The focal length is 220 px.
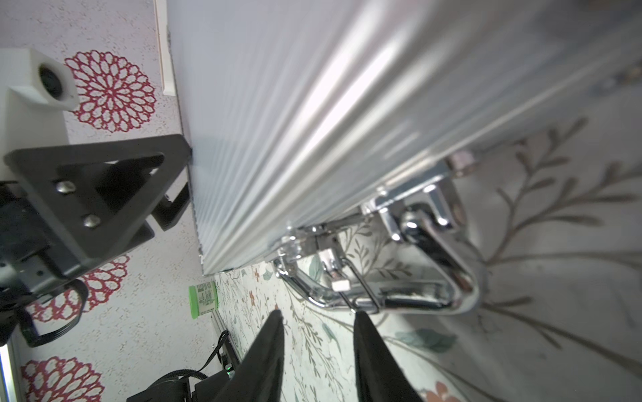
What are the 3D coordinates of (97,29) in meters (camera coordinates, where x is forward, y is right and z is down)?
(0.514, -0.509, -0.358)

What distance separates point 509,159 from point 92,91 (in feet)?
2.484

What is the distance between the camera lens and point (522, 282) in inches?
2.51

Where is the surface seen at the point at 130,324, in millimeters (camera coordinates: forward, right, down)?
(563, -471, 298)

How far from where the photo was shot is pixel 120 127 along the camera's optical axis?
0.542 metres

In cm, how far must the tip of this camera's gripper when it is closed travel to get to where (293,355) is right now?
13.6

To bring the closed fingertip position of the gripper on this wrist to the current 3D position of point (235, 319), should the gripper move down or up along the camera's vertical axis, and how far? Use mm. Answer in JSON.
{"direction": "down", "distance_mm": 145}

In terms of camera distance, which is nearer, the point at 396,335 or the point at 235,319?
the point at 396,335

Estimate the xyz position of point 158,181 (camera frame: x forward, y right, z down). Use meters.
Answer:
(0.145, -0.103, -0.010)

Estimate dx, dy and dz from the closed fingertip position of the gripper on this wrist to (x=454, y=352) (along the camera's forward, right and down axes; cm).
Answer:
(-1.4, 4.9, 0.2)

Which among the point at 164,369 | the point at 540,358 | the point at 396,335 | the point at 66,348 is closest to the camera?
the point at 540,358

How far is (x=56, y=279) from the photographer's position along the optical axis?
12.3 centimetres

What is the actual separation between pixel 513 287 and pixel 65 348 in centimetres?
80.3

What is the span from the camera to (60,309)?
48.7 centimetres

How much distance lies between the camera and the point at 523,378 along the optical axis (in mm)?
66

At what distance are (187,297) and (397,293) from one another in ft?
2.332

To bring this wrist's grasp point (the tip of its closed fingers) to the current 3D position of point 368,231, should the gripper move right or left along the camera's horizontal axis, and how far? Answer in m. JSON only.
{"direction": "right", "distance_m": 0.024}

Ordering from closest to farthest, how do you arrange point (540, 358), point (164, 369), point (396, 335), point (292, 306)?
point (540, 358), point (396, 335), point (292, 306), point (164, 369)

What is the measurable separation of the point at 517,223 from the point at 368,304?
0.061m

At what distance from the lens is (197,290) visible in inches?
20.20

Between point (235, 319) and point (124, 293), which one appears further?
point (124, 293)

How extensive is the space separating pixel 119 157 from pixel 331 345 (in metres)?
0.175

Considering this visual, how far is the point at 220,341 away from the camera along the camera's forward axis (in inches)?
17.70

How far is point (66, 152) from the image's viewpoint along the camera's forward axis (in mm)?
124

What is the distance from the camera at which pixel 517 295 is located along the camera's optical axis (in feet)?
0.214

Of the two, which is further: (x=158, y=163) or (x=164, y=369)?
(x=164, y=369)

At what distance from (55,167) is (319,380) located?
206mm
